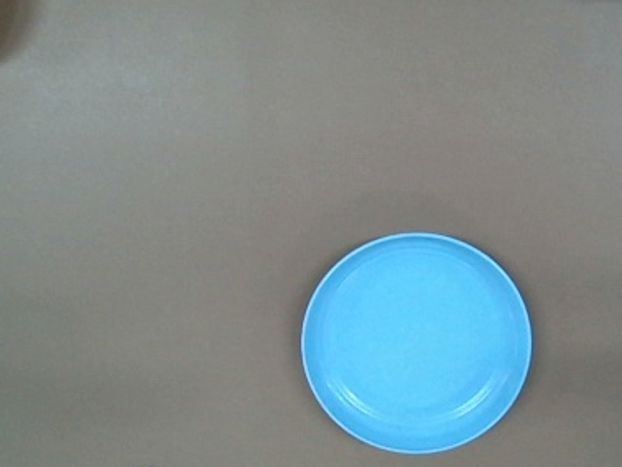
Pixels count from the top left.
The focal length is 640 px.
Input: Hey, quick question: would the blue plate at 415,337 be narrow enough for the gripper if the fingers open to 0.5 meters?
A: Yes
B: No
Output: A
Input: Which horizontal direction should the blue plate at 415,337 be moved so that it is in the centre of the image, not off to one side?
A: left
B: right
Output: A
